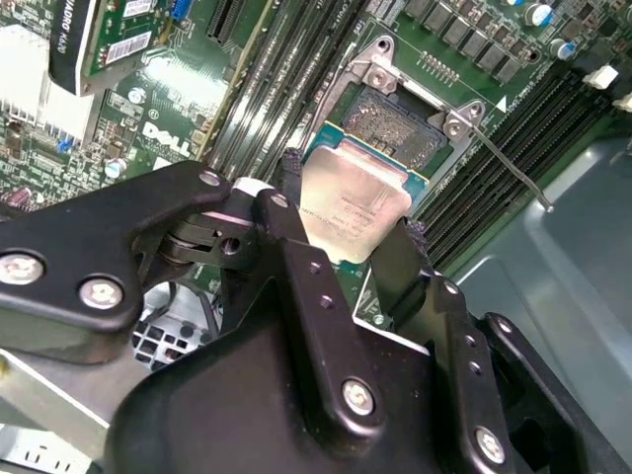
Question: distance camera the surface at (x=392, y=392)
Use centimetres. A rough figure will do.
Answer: 8 centimetres

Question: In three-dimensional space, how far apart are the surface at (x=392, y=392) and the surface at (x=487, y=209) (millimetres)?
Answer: 177 millimetres

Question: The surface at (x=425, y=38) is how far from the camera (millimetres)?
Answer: 176 millimetres

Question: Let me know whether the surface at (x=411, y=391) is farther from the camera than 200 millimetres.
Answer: nope

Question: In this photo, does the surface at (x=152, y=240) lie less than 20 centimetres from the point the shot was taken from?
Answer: yep

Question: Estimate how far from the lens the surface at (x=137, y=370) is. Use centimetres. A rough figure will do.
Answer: 6 centimetres

